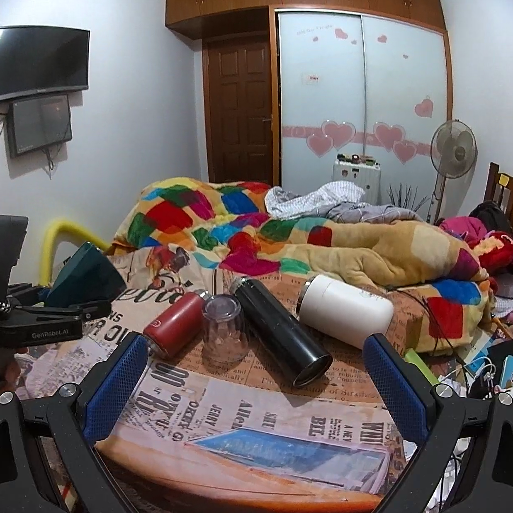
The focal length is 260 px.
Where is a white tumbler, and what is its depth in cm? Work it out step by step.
Position in the image: (338, 309)
Edge pixels: (332, 337), (354, 286)
Size in the image = √((354 − 332)² + (337 − 286)²) = 56 px
Actual size ≈ 8.1 cm
Depth = focal length × actual size ÷ size in the image = 260 × 8.1 ÷ 56 = 37.6 cm
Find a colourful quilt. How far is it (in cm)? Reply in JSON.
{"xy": [222, 224], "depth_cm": 99.9}
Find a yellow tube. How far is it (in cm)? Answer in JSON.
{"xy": [61, 224], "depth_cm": 115.0}
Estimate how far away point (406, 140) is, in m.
1.686
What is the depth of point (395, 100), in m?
1.553
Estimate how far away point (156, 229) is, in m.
0.828
